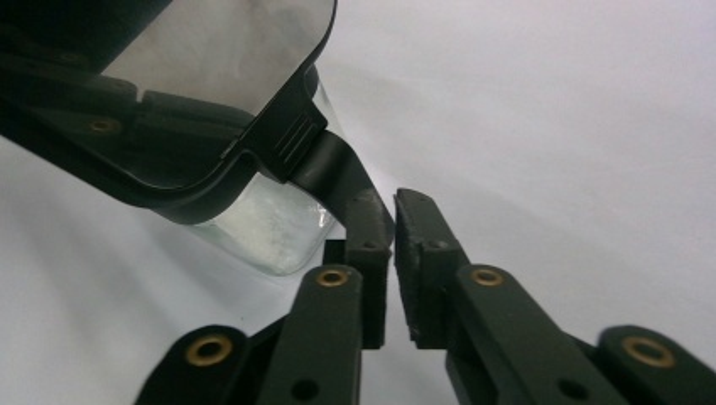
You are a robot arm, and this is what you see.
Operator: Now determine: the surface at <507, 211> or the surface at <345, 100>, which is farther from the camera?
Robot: The surface at <345, 100>
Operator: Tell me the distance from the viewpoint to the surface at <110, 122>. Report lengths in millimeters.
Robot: Approx. 63 millimeters
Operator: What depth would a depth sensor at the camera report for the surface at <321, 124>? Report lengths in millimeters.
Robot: Approx. 106 millimeters
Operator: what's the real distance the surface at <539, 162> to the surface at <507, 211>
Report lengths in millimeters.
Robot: Approx. 28 millimeters
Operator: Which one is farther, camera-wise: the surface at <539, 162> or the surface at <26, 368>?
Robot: The surface at <26, 368>
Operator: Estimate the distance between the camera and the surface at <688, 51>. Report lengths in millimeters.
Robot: Approx. 167 millimeters
